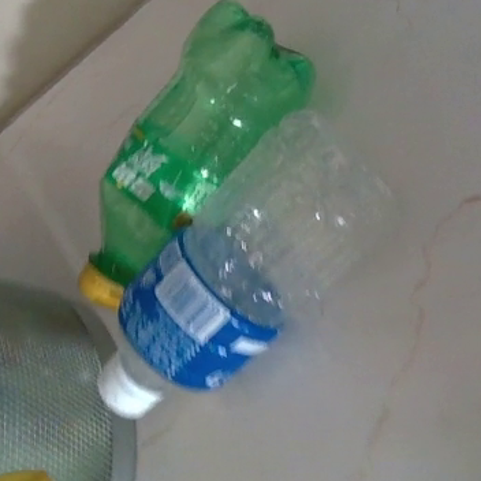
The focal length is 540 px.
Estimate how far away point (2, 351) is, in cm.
25.0
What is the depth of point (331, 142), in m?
0.195
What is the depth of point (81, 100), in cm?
39.0
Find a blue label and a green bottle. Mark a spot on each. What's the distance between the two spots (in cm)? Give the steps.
Blue label: at (191, 336), depth ≈ 21.7 cm
Green bottle: at (237, 82), depth ≈ 23.2 cm
Offset across the image ≈ 11.0 cm
Depth offset = 23.2 - 21.7 = 1.5 cm
Distance = sqrt(offset across the image^2 + depth offset^2) = sqrt(11.0^2 + 1.5^2) = 11.1 cm
